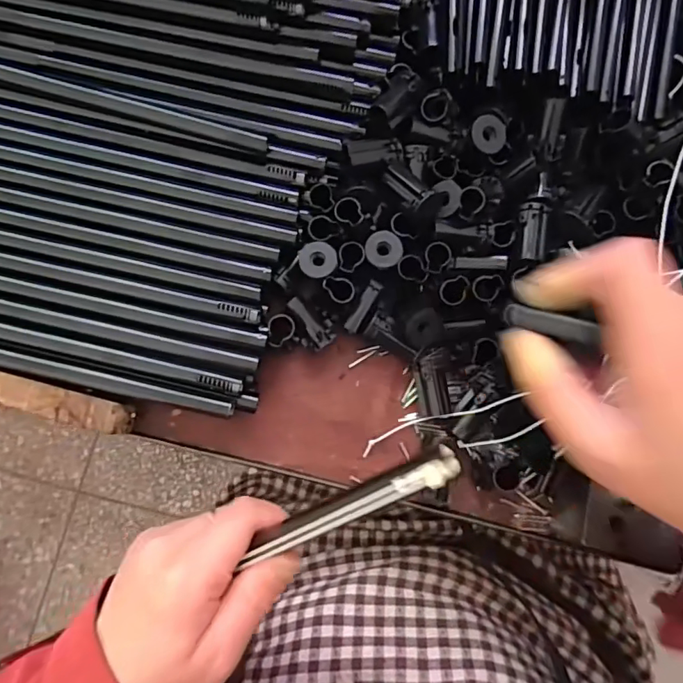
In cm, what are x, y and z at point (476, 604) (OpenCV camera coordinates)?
(9.0, 17.5, 35.0)

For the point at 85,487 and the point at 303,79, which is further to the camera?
the point at 85,487

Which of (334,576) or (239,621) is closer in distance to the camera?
(239,621)

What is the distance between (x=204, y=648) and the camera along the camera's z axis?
215 mm

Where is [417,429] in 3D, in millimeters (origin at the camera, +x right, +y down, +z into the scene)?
(46, 53, 313)

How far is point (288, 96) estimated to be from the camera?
30.5 centimetres

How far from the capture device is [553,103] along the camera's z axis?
0.950 ft

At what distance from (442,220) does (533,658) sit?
10.85 inches

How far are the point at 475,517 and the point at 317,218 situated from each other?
0.661 ft

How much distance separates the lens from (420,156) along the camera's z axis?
300mm

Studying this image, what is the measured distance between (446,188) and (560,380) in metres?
0.146

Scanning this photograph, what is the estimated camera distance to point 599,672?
34.9 cm

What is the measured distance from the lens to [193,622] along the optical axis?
21.2 cm

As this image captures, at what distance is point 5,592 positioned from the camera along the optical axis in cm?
95.6

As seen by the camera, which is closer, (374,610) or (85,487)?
(374,610)

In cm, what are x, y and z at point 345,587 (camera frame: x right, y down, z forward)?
(0.2, 15.8, 33.5)

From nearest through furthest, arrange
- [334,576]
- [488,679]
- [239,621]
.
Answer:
1. [239,621]
2. [488,679]
3. [334,576]

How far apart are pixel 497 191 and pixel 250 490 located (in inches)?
11.96

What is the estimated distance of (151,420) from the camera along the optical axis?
0.305 m

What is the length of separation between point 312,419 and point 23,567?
3.125 ft

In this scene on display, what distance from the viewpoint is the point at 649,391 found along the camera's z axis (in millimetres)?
179

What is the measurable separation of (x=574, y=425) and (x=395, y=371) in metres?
0.133

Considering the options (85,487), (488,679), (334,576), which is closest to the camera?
(488,679)
